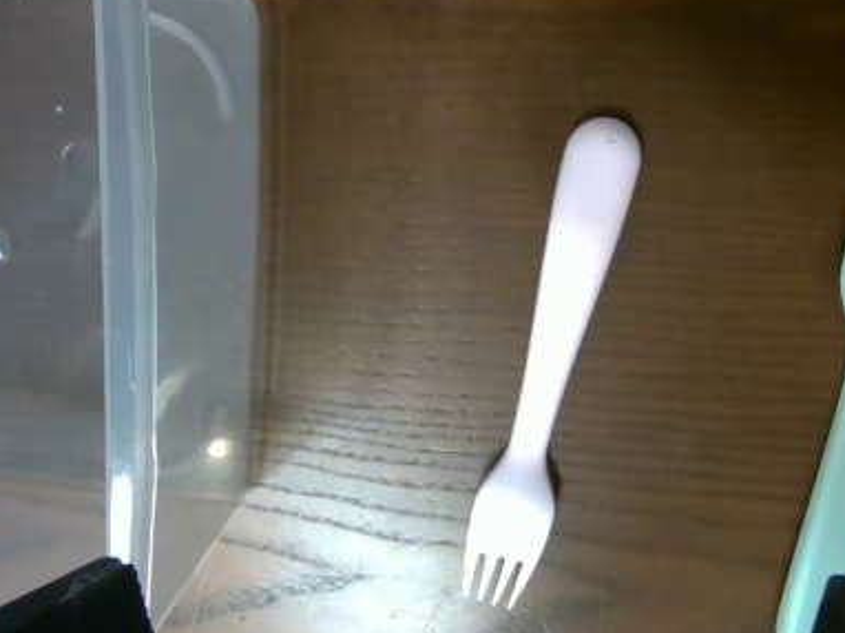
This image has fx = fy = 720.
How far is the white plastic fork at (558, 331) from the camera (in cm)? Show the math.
True size: about 15.8 cm
Opposite edges: (491, 601), (612, 118)
Apparent size = sqrt((612 - 491)^2 + (601 - 118)^2) = 498 px
Distance from the camera = focal length * true size / apparent size = 720 * 15.8 / 498 = 22.8 cm
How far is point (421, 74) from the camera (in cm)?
20.7
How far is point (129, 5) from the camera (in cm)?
20.3
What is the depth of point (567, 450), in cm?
22.9
